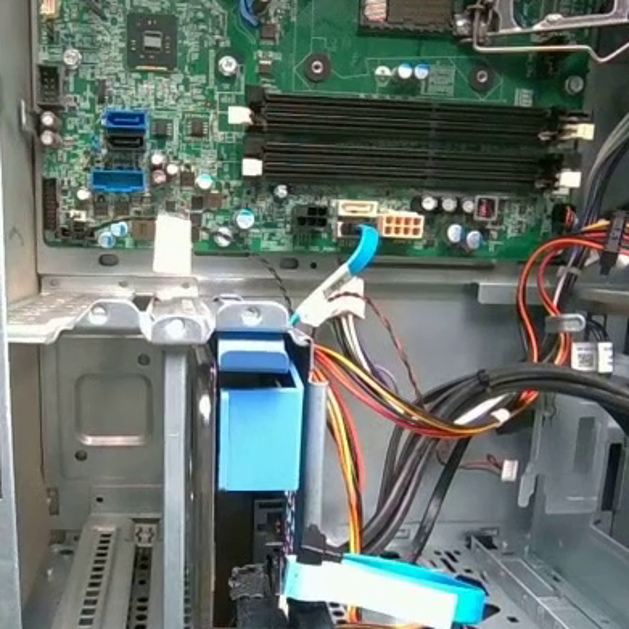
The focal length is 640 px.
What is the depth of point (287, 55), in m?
0.279
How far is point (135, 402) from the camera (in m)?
0.318
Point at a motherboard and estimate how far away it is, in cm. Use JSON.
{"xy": [277, 111], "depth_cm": 27.7}
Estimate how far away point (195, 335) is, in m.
0.154
